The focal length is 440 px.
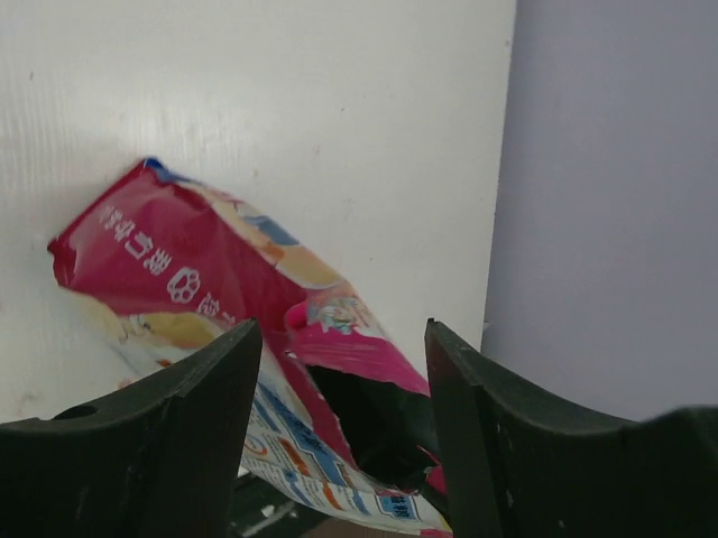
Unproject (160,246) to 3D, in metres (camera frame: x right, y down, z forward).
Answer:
(-0.126, -0.018, 0.274)

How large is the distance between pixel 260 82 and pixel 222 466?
42.8cm

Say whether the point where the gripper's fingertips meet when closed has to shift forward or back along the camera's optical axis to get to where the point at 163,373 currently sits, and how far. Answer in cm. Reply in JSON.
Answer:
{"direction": "back", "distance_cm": 5.2}

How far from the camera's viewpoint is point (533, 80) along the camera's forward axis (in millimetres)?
739

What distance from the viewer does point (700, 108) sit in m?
0.584

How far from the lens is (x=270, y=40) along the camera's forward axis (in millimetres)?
447

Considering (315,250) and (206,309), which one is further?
(315,250)

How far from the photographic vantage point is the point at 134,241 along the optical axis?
285 millimetres

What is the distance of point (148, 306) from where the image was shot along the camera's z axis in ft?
0.856

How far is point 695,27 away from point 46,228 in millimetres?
786

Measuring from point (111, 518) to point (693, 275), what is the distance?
0.755m

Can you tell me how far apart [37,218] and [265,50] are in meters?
0.263

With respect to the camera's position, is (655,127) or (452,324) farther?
(452,324)

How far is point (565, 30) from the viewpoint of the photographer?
68.9 centimetres

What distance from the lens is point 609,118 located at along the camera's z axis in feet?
2.184

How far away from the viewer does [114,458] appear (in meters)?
0.059

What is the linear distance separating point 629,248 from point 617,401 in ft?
0.850

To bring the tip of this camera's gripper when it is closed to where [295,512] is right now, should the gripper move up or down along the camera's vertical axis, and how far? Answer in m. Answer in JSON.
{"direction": "down", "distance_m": 0.311}

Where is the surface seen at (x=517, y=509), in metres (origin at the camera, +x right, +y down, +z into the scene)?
(0.024, 0.036, 0.066)

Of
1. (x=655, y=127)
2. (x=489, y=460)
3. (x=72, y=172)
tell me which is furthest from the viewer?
(x=655, y=127)

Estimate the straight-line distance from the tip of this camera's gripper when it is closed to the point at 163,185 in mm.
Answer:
244

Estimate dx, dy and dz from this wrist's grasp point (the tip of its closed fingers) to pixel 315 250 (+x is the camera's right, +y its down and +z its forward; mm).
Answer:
(-50, -48, 390)

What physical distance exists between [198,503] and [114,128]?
0.375m

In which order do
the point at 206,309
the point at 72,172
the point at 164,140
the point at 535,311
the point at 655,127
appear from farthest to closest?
1. the point at 535,311
2. the point at 655,127
3. the point at 164,140
4. the point at 72,172
5. the point at 206,309

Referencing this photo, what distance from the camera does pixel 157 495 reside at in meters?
0.072

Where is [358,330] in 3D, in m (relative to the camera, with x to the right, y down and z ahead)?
(-0.001, 0.024, 0.191)

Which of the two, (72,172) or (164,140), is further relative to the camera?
(164,140)
